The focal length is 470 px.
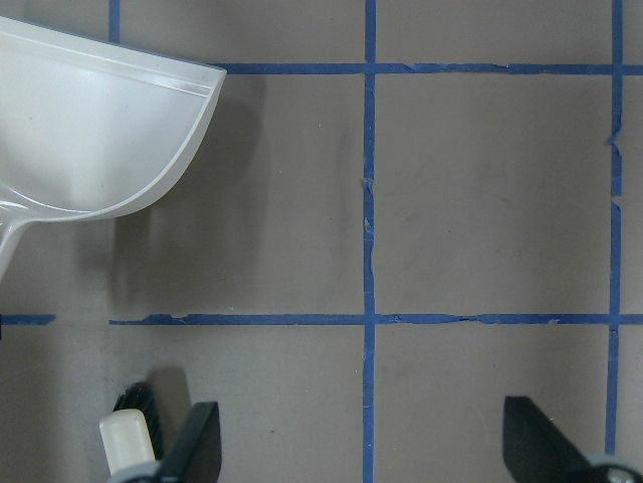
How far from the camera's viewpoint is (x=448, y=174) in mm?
446

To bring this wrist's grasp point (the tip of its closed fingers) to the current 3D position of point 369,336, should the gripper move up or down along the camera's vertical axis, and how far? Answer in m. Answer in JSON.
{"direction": "down", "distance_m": 0.034}

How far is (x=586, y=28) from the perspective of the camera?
44.2 cm

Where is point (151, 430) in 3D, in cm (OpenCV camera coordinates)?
(-16.1, 17.7, 43.7)

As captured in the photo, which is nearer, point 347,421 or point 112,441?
point 112,441

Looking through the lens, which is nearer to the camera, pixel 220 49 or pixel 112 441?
pixel 112 441

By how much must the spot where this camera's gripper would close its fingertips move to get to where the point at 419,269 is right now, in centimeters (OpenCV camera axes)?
(8.0, -3.1, 28.8)

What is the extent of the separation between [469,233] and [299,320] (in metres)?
0.183

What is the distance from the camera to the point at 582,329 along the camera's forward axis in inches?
17.75

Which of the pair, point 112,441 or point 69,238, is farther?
point 69,238

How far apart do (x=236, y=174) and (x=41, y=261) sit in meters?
0.204

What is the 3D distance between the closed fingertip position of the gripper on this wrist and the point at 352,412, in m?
0.311

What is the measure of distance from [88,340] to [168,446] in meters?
0.127

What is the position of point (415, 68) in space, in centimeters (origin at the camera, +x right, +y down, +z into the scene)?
(8.7, -16.3, 44.3)

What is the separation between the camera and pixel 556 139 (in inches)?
17.52

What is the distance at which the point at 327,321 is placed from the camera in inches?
17.69

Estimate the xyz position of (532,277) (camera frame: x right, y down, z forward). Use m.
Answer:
(0.201, 0.034, 0.449)

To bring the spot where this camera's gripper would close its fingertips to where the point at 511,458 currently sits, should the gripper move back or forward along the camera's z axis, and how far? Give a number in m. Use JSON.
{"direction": "back", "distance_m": 0.021}

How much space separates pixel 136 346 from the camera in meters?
0.448

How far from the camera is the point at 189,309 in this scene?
44.8 cm

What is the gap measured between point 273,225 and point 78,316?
206 mm

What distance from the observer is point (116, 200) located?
17.42 inches

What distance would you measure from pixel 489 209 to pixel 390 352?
0.167 meters

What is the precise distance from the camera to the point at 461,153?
445mm

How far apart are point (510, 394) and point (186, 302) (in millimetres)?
326
